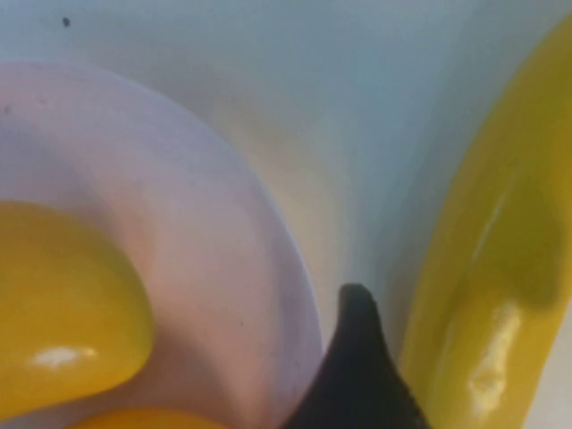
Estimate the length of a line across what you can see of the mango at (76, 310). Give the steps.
Actual size ≈ 5.3 cm
Edges: (76, 221), (76, 398)
Size in pixels = 398 - 221 = 177 px
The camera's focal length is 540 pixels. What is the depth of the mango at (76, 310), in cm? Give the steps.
Depth = focal length × actual size / size in pixels = 540 × 5.3 / 177 = 16.2 cm
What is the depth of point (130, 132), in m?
0.184
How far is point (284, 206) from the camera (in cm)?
18.9
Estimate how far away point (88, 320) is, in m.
0.153
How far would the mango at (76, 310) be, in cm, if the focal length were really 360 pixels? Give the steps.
Depth = focal length × actual size / size in pixels = 360 × 5.3 / 177 = 10.8 cm
